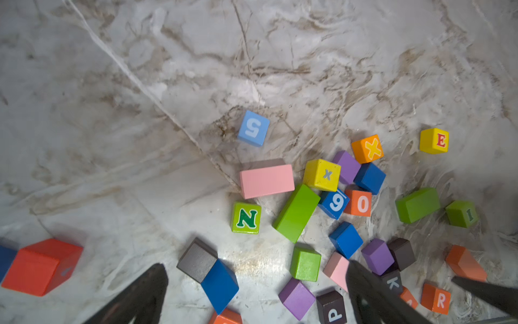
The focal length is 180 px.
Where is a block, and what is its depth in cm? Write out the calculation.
Position in the image: (290, 223)
Endpoints: (283, 235), (311, 189)
Size in the image = sqrt((311 - 283)^2 + (235 - 189)^2) = 54 px
Real size ≈ 5.9 cm
Distance = focal length * real size / size in the image = 180 * 5.9 / 54 = 19.7 cm
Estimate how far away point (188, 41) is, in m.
0.212
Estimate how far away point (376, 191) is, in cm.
23.9
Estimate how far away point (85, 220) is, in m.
0.181
